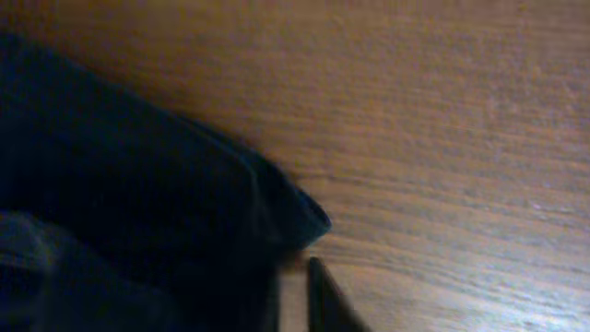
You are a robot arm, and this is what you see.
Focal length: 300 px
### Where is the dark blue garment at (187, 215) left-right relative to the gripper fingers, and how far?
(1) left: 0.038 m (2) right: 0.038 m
1

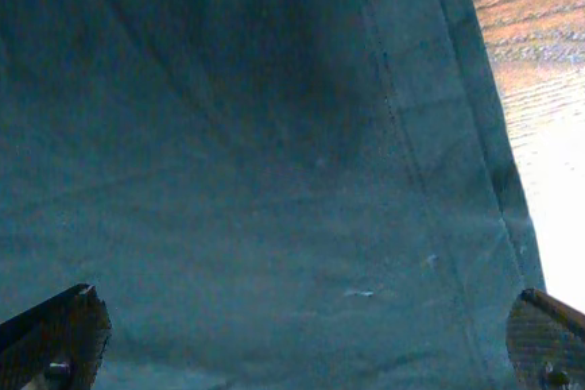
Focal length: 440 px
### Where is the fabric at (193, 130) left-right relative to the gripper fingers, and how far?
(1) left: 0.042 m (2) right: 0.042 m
1

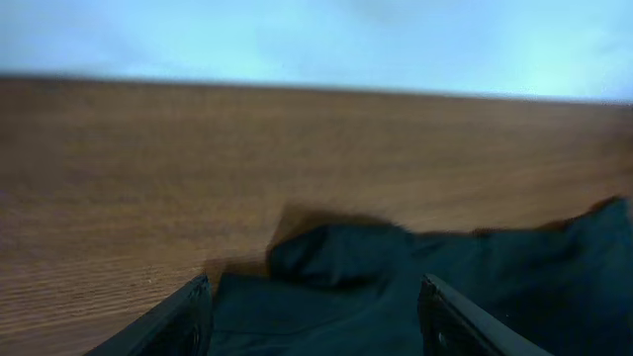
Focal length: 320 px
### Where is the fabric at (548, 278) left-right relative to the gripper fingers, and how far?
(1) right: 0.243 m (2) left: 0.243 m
1

